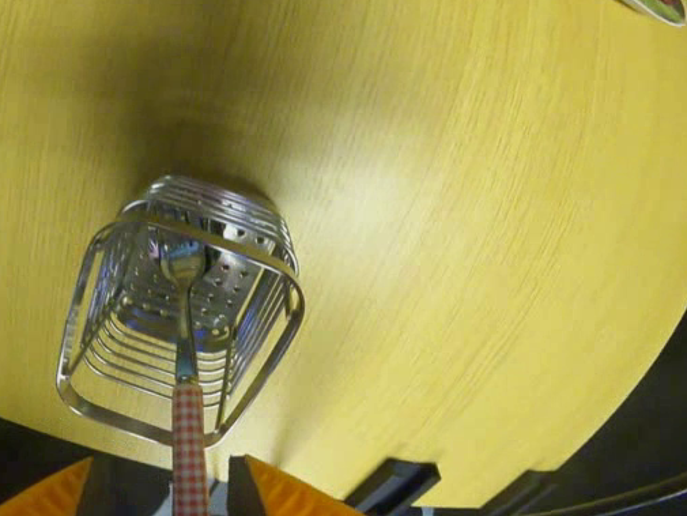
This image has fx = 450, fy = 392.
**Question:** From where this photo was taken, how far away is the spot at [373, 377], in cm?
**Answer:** 27.3

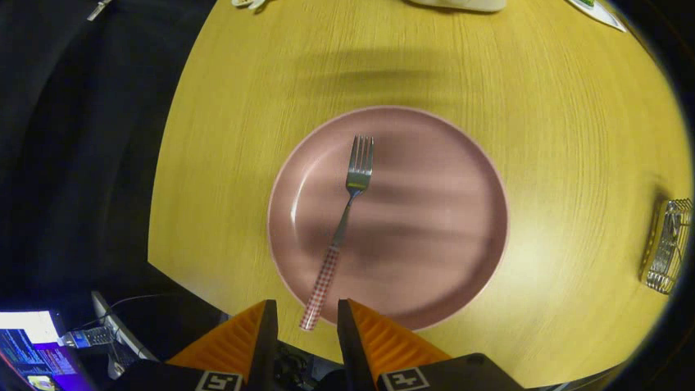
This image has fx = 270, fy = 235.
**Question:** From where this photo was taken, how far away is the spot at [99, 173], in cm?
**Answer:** 51.1

